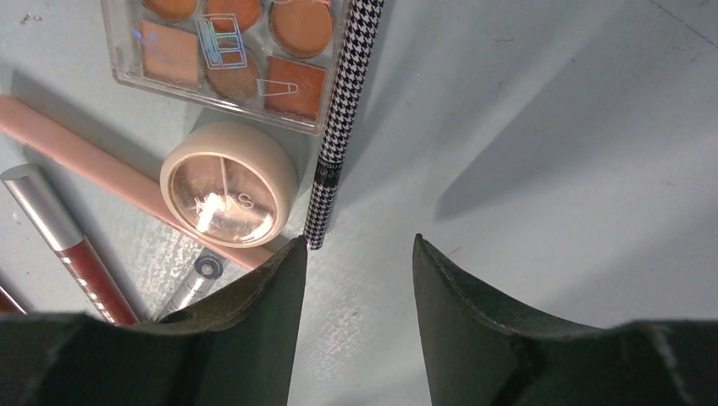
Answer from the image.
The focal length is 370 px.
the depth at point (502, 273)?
about 17.2 cm
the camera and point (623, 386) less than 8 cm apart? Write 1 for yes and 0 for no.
1
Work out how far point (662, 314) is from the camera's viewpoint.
about 18.0 cm
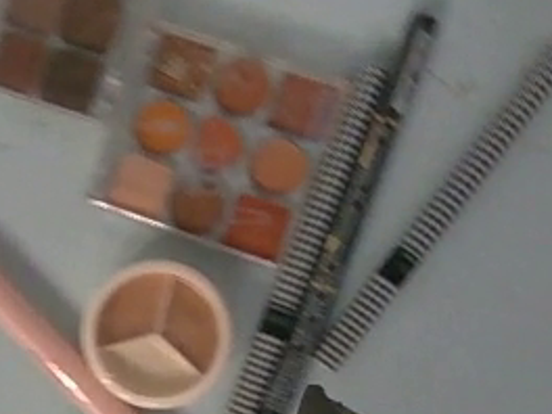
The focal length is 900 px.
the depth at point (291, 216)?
about 31.4 cm
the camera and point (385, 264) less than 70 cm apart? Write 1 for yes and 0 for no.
1
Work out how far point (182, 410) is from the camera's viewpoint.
about 30.8 cm
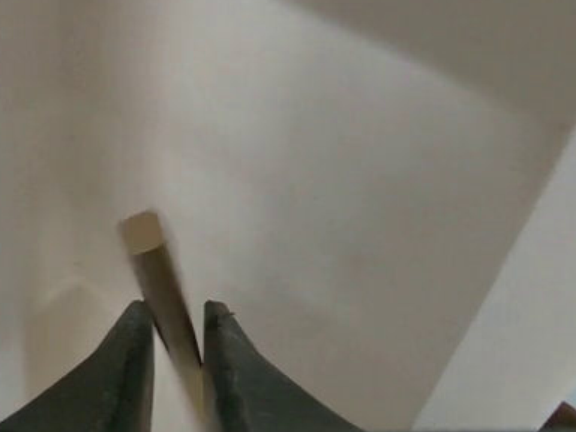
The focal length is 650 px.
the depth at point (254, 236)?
about 20.4 cm
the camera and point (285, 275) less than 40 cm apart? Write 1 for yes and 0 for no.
1
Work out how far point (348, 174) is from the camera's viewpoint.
about 16.9 cm
